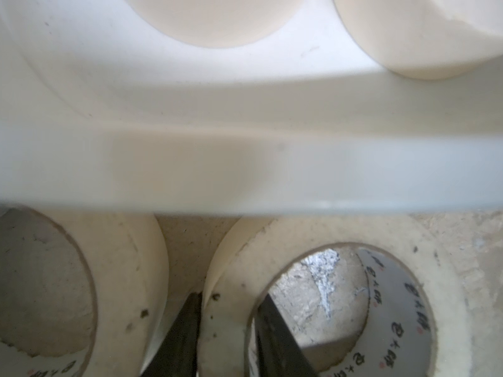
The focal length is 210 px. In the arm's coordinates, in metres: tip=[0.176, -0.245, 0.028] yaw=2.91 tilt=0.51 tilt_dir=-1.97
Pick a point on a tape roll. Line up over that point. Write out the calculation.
Tape roll: at (417, 312)
Spot straight below the gripper: (231, 304)
Error right in the picture ≈ 0.081 m
Error up in the picture ≈ -0.002 m
Picture right, in the arm's axes = (cos(yaw), sin(yaw)) = (cos(2.91), sin(2.91)) = (-0.973, 0.230)
Picture up, in the arm's axes = (-sin(yaw), cos(yaw)) = (-0.230, -0.973)
Move = error right × picture right + error up × picture up = 0.081 × (-0.973, 0.230) + (-0.002) × (-0.230, -0.973) = (-0.078, 0.021) m
Goal = tip + move = (0.176, -0.245) + (-0.078, 0.021) = (0.098, -0.224) m
Distance to move = √((-0.078)² + 0.021²) = 0.081 m
Already lined up (within 0.02 m)? 0.081 ≥ 0.02, so no
